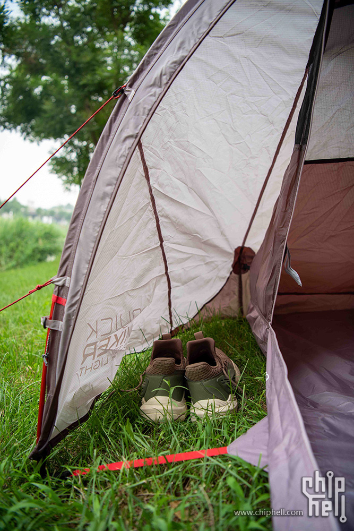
### Find the distance between the green sneaker seen at (210, 378) and the camera.
1. 44.6 cm 2. 84.0 cm
2.

### Range to the pair of sneakers?
1. 85.1 cm 2. 58.7 cm 3. 40.5 cm 4. 28.0 cm
1.

### Distance of the surface at (317, 216) from the lens?
1. 118.5 cm 2. 68.1 cm 3. 206.2 cm 4. 358.8 cm
1.

### Can you tell how far the surface at (316, 253) is from the camera?
1. 221.7 cm 2. 403.3 cm 3. 121.9 cm 4. 67.0 cm
3.

